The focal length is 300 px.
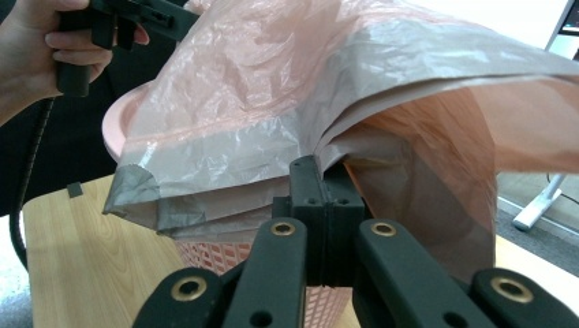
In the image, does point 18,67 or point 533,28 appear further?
point 533,28

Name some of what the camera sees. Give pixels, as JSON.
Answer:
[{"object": "basket", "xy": [206, 254]}]

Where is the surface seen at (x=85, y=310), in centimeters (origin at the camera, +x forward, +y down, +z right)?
(35.5, 17.7, -24.5)

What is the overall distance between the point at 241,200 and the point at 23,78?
27.7 cm

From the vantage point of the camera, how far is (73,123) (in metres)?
1.076

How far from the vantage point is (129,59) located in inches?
44.84

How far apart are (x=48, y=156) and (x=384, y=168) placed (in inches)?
51.95

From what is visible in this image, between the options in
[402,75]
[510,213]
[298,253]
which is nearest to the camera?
[298,253]

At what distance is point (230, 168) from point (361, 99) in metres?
0.054

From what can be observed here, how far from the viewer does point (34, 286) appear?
38.1 centimetres

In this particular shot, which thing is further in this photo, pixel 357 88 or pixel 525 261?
pixel 525 261

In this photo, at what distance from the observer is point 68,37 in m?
0.242

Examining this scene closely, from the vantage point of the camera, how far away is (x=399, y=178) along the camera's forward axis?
10.9 cm

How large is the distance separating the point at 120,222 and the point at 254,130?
0.459 meters

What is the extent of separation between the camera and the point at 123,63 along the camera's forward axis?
1.134 meters

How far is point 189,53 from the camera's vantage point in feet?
0.534

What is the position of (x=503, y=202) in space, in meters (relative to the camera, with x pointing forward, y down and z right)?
(1.550, 0.203, 1.134)

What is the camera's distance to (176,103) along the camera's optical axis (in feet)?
0.477
